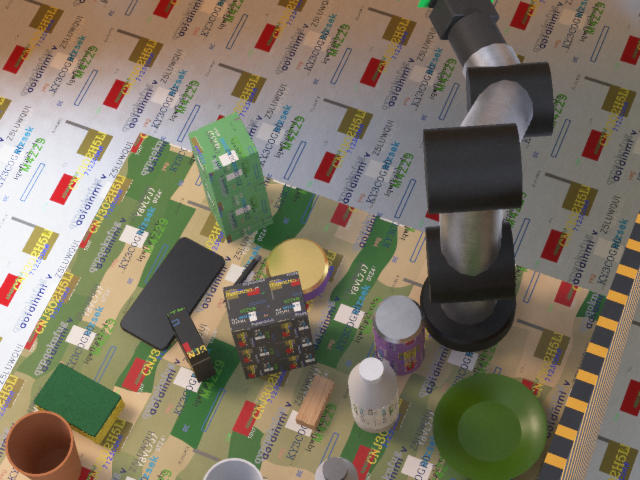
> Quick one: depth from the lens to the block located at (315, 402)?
1.99 metres
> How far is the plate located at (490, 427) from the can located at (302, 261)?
0.34 metres
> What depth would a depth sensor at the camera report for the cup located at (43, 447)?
1.99 metres
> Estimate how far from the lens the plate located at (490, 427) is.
1.98 metres
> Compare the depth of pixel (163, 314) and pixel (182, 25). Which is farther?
pixel (182, 25)
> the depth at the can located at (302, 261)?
2.07 metres
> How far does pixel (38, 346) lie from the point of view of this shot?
2.08 metres
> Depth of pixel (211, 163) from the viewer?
1.94 metres
